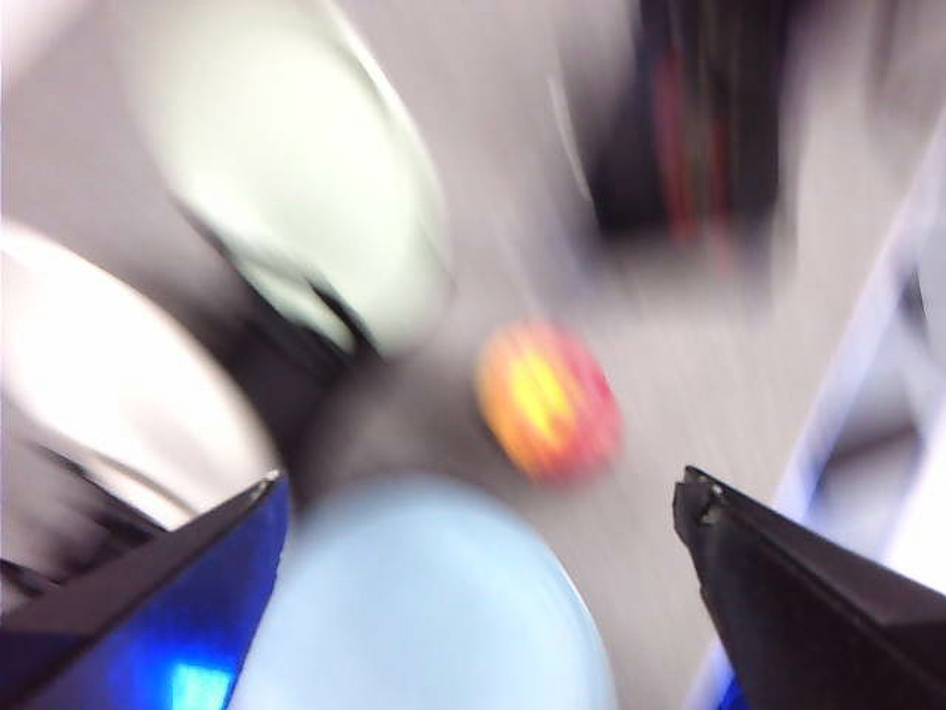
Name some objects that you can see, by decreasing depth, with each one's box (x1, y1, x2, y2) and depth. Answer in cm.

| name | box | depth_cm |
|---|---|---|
| light blue plate | [232, 476, 616, 710] | 39.5 |
| red and yellow ball | [476, 322, 621, 481] | 37.1 |

